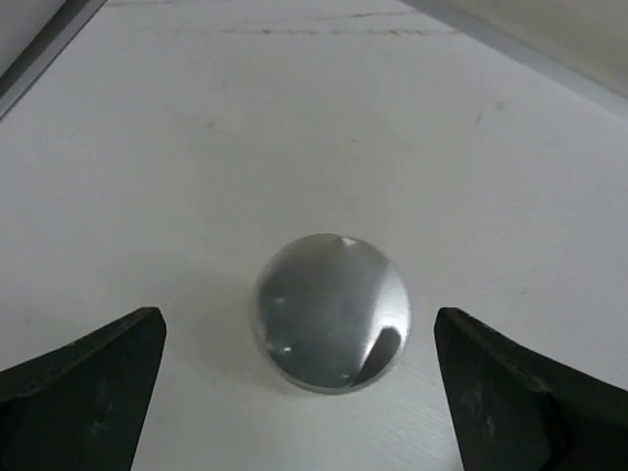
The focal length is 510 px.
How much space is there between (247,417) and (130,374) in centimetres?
19.6

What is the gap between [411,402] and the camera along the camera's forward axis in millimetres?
315

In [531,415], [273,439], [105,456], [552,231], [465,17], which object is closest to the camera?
[531,415]

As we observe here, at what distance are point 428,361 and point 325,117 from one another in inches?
7.40

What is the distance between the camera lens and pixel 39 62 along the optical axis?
1.232ft

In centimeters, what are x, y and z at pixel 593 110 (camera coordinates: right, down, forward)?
(21.8, -9.7, 39.7)

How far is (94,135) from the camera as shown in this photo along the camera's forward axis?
0.357m

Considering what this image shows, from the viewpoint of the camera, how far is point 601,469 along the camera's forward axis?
0.062 meters

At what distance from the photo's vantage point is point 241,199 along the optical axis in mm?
350

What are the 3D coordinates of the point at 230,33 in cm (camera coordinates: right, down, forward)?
(-6.4, -15.4, 39.3)

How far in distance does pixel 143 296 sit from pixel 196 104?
144 millimetres

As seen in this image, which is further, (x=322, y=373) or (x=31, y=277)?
(x=31, y=277)

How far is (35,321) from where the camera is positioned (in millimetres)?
313

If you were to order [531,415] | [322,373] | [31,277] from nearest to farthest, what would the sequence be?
[531,415] → [322,373] → [31,277]

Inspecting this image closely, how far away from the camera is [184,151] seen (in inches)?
14.11

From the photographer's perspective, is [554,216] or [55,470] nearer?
[55,470]

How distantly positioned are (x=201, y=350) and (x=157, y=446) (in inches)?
2.44

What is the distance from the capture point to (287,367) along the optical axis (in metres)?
0.173

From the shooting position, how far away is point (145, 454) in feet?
0.961

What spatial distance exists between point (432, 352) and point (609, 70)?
27.9 cm

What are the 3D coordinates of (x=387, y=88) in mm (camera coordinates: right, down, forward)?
(55, -110, 388)

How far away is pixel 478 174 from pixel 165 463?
0.286 meters

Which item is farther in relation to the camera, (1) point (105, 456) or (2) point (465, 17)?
(2) point (465, 17)
